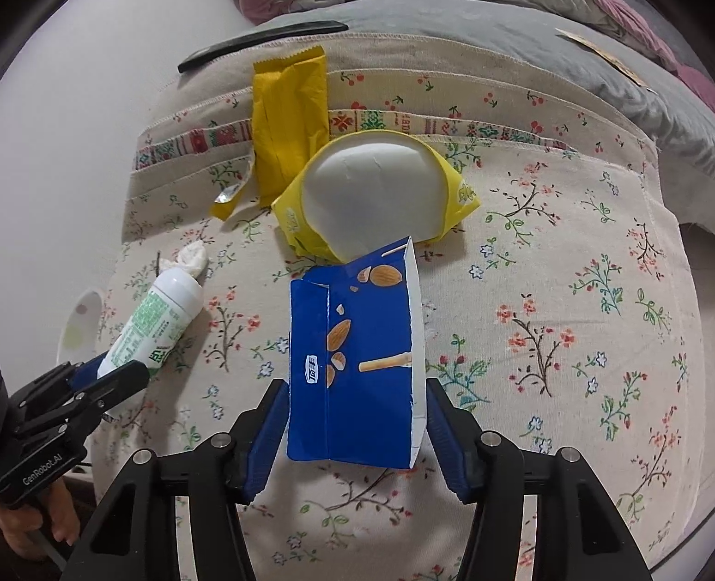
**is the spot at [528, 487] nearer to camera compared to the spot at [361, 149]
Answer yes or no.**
yes

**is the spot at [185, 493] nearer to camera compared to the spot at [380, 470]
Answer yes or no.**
yes

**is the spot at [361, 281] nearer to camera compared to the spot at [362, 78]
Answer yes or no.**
yes

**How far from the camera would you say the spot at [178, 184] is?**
approximately 21.9 cm

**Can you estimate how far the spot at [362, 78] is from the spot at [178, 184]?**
approximately 18.7 cm

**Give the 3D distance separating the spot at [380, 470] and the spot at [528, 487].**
approximately 9.1 cm

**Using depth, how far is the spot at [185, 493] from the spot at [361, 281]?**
approximately 11.4 cm

